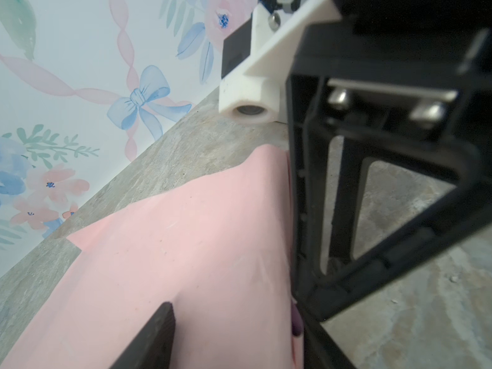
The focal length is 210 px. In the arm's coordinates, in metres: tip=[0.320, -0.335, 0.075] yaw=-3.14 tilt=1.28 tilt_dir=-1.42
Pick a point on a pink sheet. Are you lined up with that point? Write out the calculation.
Pink sheet: at (194, 247)
Where the gripper would land if it went straight down: (236, 310)
Error right in the picture ≈ -0.016 m
Error up in the picture ≈ 0.026 m
Picture right, in the arm's axes = (cos(yaw), sin(yaw)) = (cos(-3.14), sin(-3.14)) = (-1.000, -0.002)
Picture up, in the arm's axes = (-sin(yaw), cos(yaw)) = (0.002, -1.000)
Move = error right · picture right + error up · picture up = -0.016 · (-1.000, -0.002) + 0.026 · (0.002, -1.000) = (0.016, -0.026) m
Goal = tip + move = (0.320, -0.335) + (0.016, -0.026) = (0.336, -0.361) m
Length of the move = √(0.016² + (-0.026)²) = 0.031 m
Lined up (within 0.02 m)? 0.031 ≥ 0.02, so no
